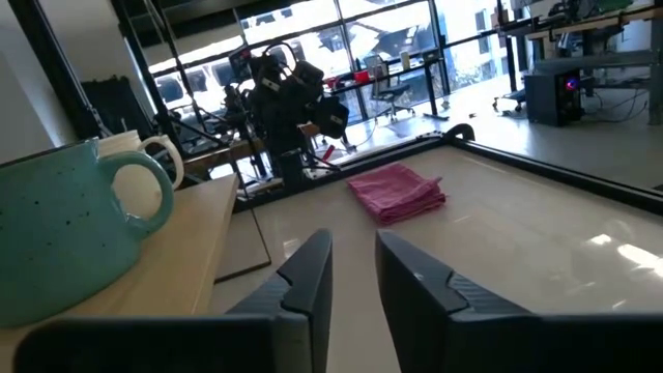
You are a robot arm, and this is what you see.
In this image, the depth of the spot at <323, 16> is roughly four hundred thirty centimetres.
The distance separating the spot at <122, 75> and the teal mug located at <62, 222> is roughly four hundred five centimetres.
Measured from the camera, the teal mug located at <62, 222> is twenty centimetres away.
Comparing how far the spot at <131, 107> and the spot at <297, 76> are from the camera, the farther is the spot at <131, 107>.
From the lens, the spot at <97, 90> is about three hundred forty-seven centimetres away.
